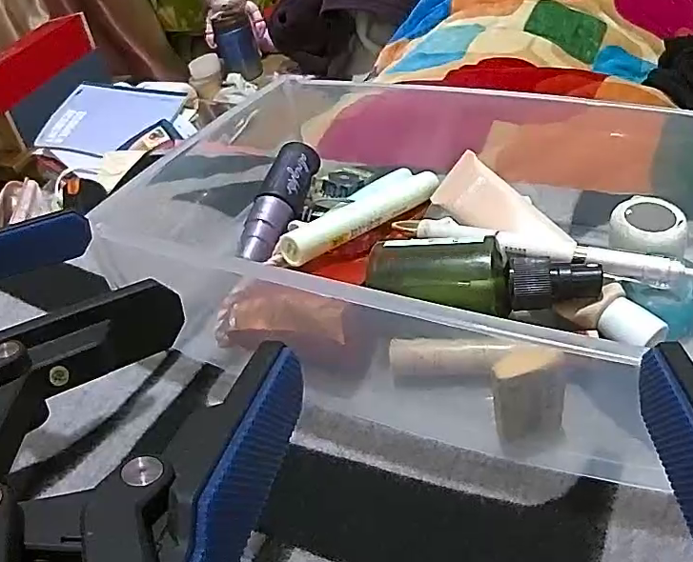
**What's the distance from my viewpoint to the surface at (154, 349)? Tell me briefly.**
5.9 inches or so.

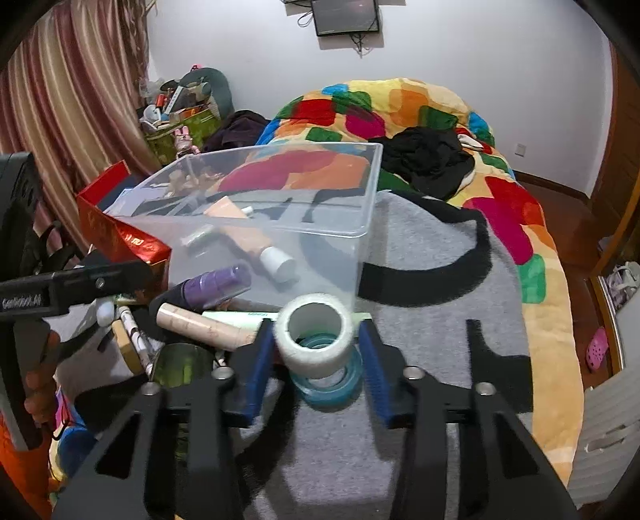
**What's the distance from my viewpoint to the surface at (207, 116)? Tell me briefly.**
56.8 inches or so.

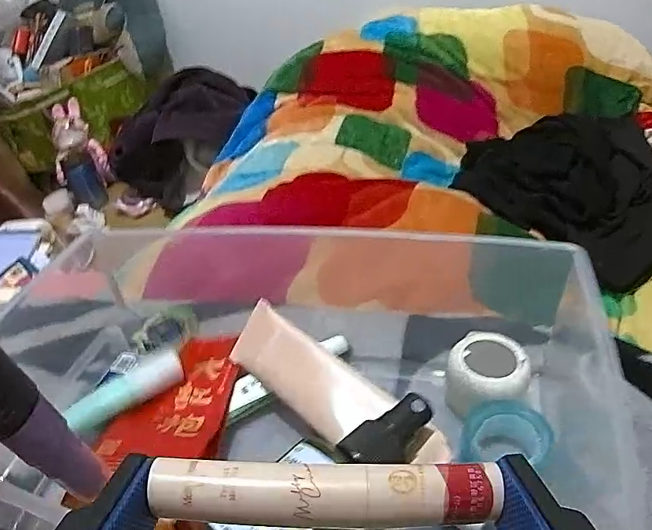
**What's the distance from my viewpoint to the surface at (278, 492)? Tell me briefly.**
3.8 inches or so.

